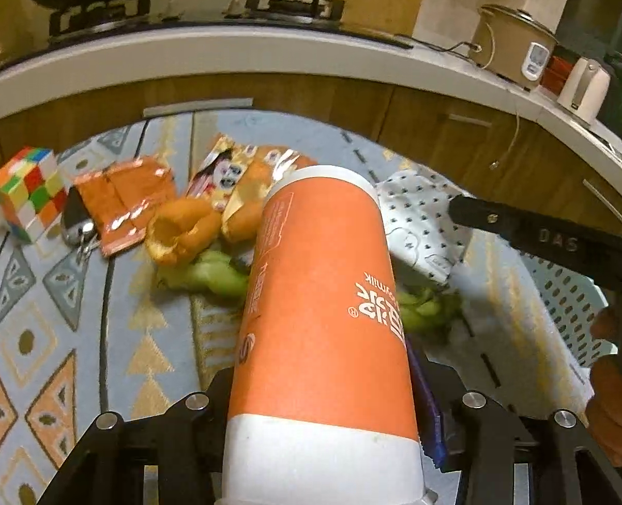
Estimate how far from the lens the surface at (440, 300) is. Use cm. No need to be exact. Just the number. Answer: 18
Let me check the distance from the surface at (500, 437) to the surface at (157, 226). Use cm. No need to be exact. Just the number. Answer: 17
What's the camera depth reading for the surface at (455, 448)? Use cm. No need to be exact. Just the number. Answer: 6
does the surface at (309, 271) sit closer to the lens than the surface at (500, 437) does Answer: no
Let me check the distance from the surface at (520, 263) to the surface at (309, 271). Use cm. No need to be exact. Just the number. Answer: 27
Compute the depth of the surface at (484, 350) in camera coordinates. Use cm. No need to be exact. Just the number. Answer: 18
